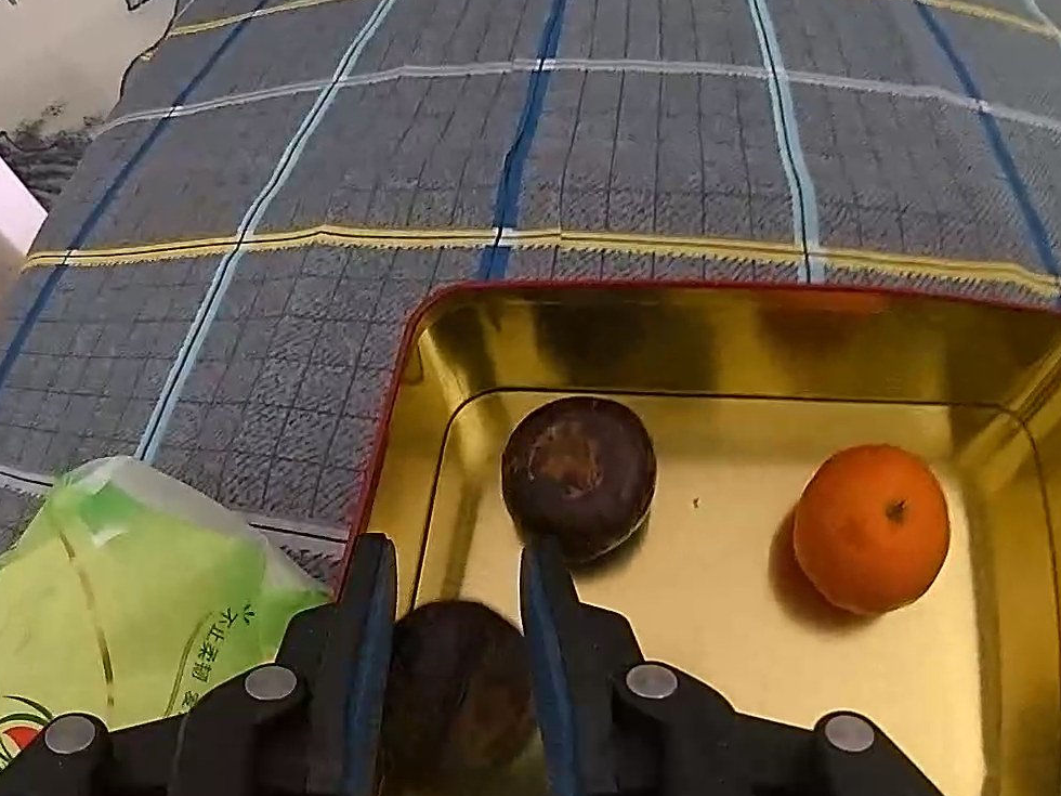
1. In which direction, leftward or rightward from the camera, would a sideways sweep of the dark brown fruit at x=579, y=462 bring it into contact with the green packet at x=134, y=595?
leftward
2. If y coordinates were measured upward from the bottom edge of the photo, which of the green packet at x=134, y=595 or the dark brown fruit at x=579, y=462 would have the larger y?
the dark brown fruit
3. Which would be the incorrect pick if the instruction was 'take the one on the right in this view', the green packet at x=134, y=595 or the dark brown fruit at x=579, y=462?
the green packet
